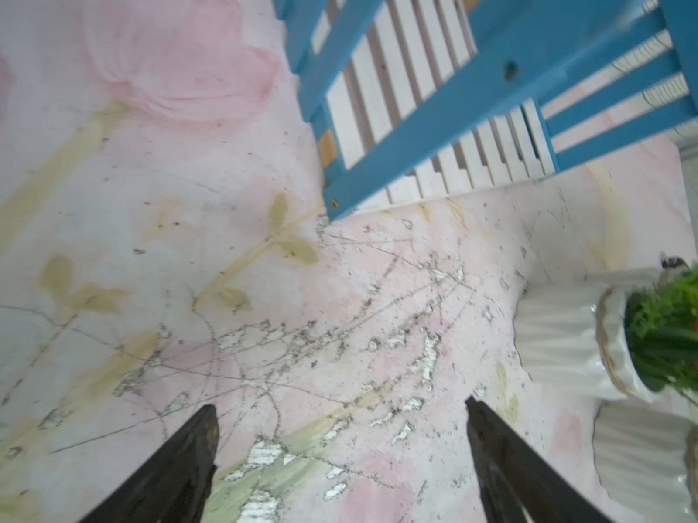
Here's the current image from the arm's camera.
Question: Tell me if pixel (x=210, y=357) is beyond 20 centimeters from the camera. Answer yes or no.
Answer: No

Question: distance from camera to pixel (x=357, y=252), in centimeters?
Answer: Roughly 21 centimeters

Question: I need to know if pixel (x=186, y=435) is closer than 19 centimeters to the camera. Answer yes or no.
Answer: Yes

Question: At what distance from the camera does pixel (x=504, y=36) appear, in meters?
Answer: Roughly 0.09 meters

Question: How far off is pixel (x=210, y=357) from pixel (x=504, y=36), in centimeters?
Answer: Roughly 18 centimeters

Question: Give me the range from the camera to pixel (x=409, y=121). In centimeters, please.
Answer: Roughly 13 centimeters

